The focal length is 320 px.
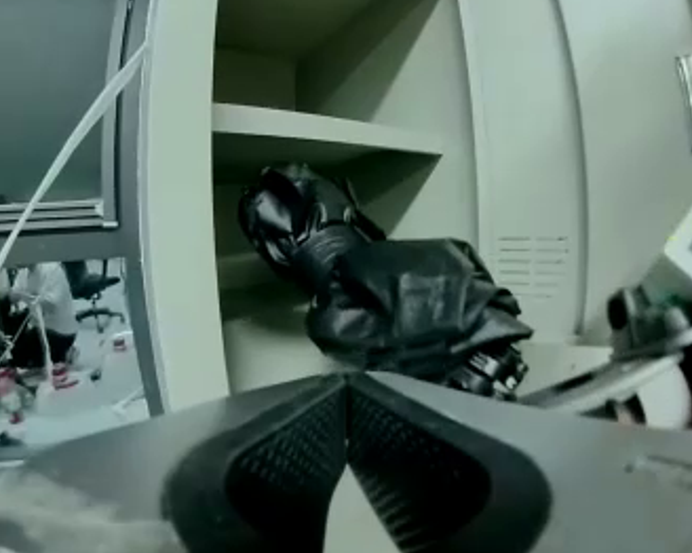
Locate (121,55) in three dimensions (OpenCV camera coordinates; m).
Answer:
(-0.541, -0.499, 0.535)

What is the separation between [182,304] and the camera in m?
0.137

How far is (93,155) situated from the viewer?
0.557 metres

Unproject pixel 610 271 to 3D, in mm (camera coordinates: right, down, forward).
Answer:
(228, 6, 235)

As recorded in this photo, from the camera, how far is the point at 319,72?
467mm

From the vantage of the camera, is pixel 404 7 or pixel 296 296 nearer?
pixel 404 7

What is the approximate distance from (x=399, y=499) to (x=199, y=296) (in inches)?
4.43

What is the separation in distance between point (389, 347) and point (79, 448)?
0.347 feet

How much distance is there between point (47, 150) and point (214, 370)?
826 millimetres

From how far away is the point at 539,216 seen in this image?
263 mm

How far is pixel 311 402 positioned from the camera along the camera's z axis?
9.3cm

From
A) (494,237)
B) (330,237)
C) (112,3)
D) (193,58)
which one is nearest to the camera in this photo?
(193,58)

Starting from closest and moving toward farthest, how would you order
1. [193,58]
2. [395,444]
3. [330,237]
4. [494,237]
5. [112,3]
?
[395,444]
[193,58]
[330,237]
[494,237]
[112,3]

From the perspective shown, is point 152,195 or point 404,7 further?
point 404,7

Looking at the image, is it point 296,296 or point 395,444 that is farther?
point 296,296

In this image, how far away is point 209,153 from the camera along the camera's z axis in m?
0.131

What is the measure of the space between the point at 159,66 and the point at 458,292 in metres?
0.162

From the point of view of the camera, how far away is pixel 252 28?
38.0 cm

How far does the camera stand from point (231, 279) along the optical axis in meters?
0.541

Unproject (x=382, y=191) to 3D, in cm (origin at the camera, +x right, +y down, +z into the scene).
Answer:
(5.0, -11.1, 40.7)

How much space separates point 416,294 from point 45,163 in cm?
89.7

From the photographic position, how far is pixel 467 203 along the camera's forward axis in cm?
31.0

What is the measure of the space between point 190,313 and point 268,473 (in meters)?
0.090
